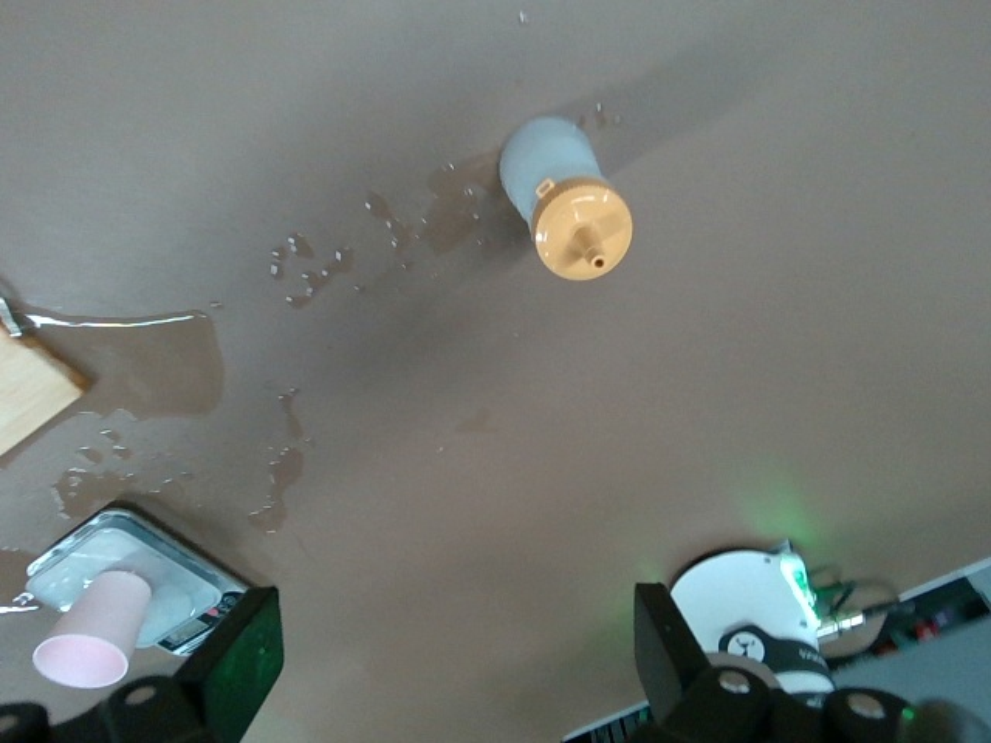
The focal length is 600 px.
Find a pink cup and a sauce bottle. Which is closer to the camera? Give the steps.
Pink cup: pixel (93, 629), depth ≈ 52.5 cm
Sauce bottle: pixel (565, 200), depth ≈ 31.2 cm
Compare the depths: 31.2 < 52.5
Closer to the camera: sauce bottle
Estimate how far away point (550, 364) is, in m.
0.551
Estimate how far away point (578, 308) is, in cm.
52.3
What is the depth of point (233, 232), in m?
0.466
